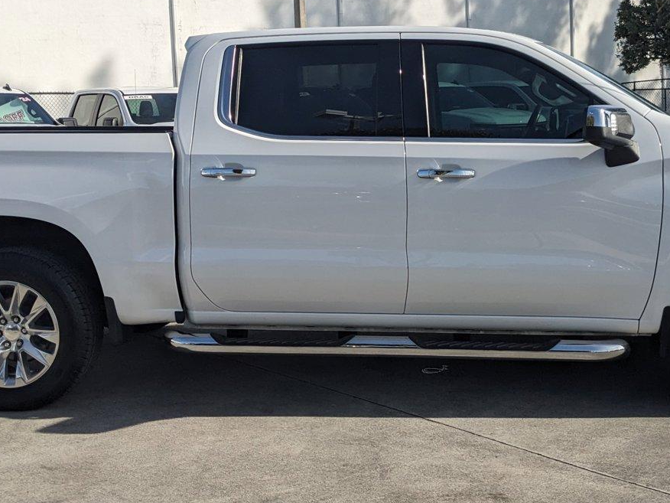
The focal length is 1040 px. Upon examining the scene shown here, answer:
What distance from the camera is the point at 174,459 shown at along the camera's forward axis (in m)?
4.83

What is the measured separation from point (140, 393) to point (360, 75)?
2163 mm

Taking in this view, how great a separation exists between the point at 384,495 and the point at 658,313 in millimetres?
1720

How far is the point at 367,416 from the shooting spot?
534 cm

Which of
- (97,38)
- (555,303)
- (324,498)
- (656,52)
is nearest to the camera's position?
(324,498)

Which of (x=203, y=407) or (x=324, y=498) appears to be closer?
(x=324, y=498)

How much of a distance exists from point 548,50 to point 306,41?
1.25m

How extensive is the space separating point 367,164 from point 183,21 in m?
20.4

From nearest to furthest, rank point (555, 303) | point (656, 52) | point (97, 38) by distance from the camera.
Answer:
1. point (555, 303)
2. point (97, 38)
3. point (656, 52)

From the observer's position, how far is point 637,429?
499 cm

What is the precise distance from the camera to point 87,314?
17.9 feet

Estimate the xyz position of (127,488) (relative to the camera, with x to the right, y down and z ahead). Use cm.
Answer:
(-87, 99, 449)

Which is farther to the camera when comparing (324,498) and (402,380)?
(402,380)

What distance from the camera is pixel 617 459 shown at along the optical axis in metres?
4.60

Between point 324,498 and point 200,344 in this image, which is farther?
point 200,344

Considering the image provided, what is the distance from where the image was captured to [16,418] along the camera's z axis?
5.55 meters

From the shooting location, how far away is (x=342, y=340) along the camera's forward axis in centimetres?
525

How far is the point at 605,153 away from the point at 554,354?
3.25ft

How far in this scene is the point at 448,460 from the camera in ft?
15.3

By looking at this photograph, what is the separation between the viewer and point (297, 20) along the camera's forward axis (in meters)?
16.6

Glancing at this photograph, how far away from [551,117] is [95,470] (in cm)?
271

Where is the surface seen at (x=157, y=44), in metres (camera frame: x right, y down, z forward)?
(-4.12, -4.81, 24.22)

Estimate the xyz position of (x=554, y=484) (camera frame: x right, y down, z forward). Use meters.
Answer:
(0.91, 0.96, 4.35)
